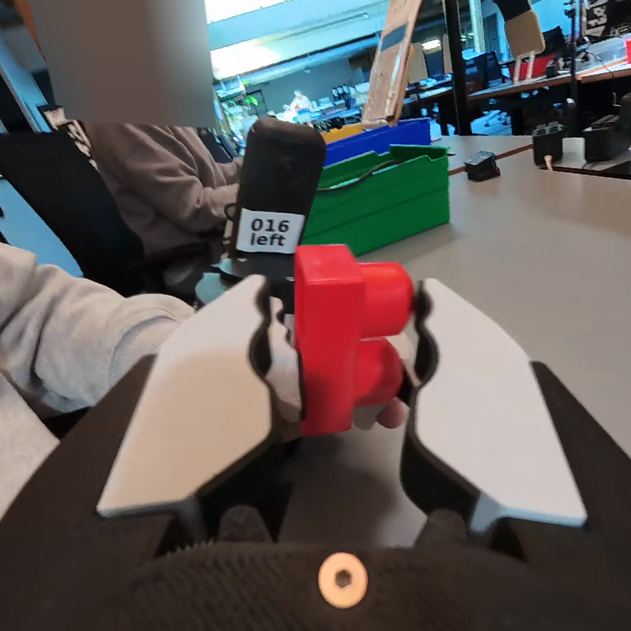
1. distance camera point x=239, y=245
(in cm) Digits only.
25.7
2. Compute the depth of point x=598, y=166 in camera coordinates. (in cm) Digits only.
57.7
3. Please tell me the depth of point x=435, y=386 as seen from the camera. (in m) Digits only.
0.085
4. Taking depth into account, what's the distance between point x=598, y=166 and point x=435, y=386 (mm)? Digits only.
688
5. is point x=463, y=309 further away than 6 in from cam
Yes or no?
no
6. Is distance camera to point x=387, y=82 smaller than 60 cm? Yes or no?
no
